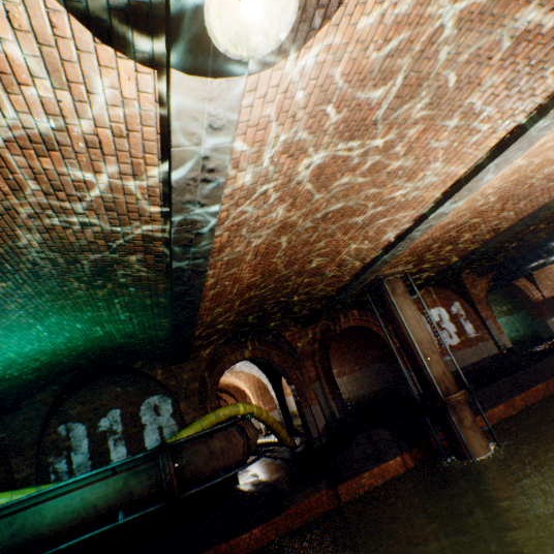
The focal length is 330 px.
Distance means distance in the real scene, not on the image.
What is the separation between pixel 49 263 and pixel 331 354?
731 inches

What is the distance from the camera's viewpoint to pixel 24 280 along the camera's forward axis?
463 cm

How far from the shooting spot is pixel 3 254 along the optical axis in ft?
13.1

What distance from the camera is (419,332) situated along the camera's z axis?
35.7 ft

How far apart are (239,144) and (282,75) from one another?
0.74 meters

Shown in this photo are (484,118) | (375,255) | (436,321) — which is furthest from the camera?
(436,321)

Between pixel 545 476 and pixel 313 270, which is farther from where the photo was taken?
pixel 545 476

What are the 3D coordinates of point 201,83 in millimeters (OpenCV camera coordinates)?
(-560, -1421, 2394)

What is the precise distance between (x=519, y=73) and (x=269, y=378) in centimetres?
1639

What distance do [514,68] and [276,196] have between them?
10.6 ft

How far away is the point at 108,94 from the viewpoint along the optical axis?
246 cm

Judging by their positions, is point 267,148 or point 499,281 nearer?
point 267,148

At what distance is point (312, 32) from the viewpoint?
105 inches

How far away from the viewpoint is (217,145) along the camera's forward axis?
9.81 feet

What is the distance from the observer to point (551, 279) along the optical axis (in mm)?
20231

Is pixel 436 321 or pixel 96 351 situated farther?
pixel 436 321

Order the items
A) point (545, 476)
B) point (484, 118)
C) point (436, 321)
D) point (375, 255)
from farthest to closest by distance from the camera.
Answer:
point (436, 321), point (545, 476), point (375, 255), point (484, 118)

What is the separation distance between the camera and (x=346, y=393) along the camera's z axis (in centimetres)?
2106

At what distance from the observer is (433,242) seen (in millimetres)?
10194

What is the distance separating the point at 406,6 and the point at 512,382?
48.2 ft

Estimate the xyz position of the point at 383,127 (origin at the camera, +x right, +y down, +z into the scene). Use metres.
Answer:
(1.40, -1.97, 4.39)

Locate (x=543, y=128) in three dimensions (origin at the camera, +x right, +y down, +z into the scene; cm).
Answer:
(384, -215, 493)

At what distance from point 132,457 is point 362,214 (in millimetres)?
7135
